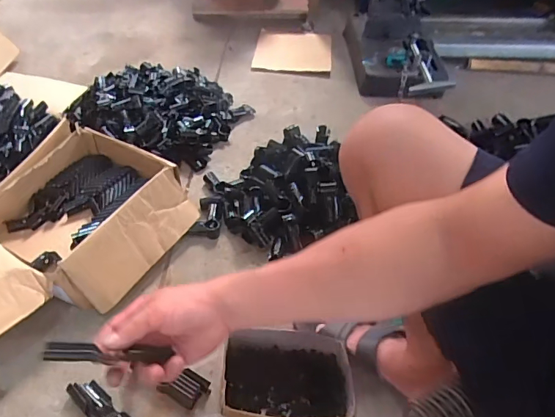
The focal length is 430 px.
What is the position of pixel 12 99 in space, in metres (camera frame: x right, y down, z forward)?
(-0.634, -0.260, 0.973)

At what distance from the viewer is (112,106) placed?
1.16m

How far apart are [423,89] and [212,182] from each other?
0.69m

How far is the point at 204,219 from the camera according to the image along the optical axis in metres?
0.96

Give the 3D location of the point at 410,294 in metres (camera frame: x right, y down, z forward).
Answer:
(0.129, 0.086, 0.447)

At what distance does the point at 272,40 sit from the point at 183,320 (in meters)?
1.44

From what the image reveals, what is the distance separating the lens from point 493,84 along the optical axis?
5.197 ft

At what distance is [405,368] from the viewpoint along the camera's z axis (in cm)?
69.9

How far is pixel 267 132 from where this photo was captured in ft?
4.06

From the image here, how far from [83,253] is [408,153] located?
567mm

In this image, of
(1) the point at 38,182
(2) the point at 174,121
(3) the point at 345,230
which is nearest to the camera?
(3) the point at 345,230

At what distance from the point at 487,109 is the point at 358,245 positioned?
1340 mm

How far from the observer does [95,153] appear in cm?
100.7

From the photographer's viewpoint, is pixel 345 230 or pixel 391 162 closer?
pixel 345 230

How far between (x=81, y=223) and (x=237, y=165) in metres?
0.42

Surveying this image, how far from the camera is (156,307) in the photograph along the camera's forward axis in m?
0.43

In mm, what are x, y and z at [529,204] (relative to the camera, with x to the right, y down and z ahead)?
(188, -3, 353)

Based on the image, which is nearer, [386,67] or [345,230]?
[345,230]

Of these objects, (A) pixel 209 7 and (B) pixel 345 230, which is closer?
(B) pixel 345 230

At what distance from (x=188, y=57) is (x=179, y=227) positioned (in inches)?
40.39

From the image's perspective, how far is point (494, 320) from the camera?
1.856 feet

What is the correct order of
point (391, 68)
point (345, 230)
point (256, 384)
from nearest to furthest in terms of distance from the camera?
point (345, 230), point (256, 384), point (391, 68)

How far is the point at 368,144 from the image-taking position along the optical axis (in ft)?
1.80
